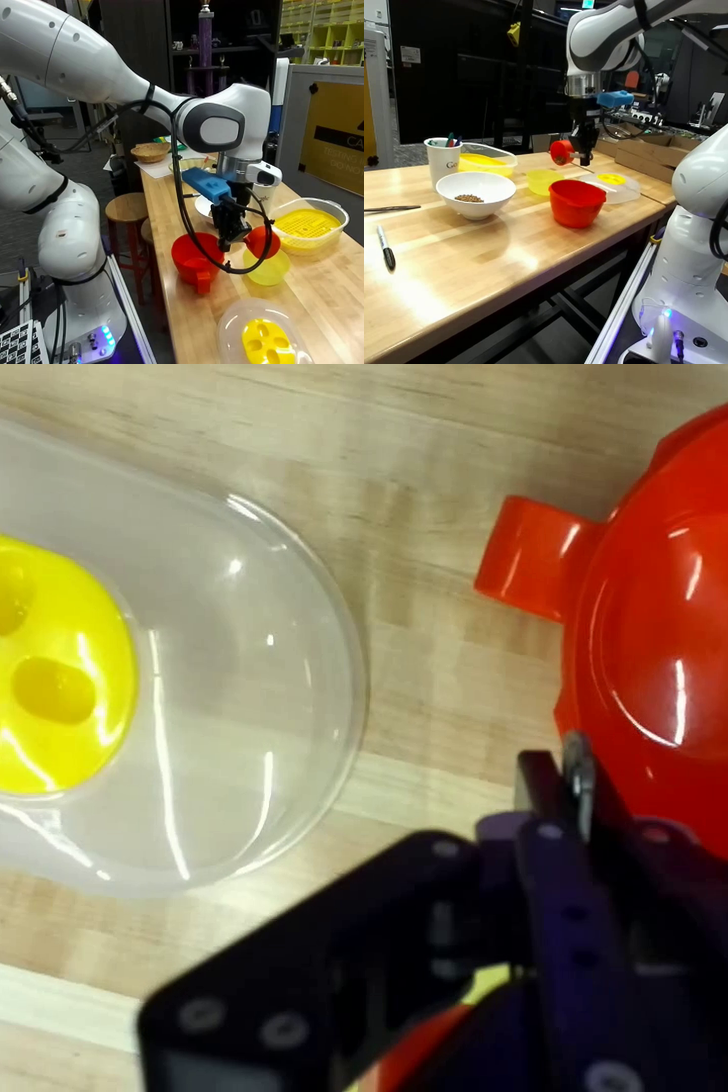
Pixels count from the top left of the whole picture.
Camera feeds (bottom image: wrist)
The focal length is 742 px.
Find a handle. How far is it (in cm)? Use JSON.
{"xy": [534, 557], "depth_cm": 20.9}
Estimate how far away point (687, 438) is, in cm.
20.0
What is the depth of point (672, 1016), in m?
0.088
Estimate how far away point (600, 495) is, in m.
0.272
